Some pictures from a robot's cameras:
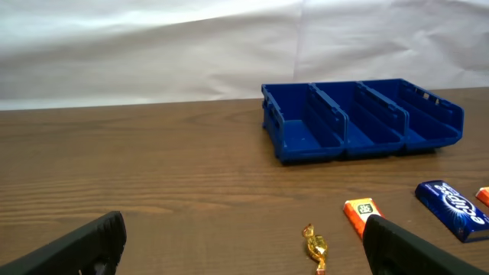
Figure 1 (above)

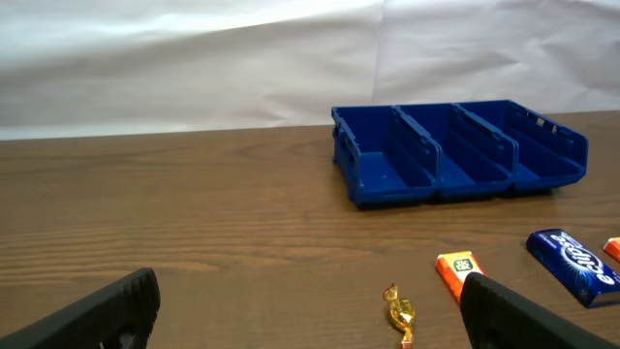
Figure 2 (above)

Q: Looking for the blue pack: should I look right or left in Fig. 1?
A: right
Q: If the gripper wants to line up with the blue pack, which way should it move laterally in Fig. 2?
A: right
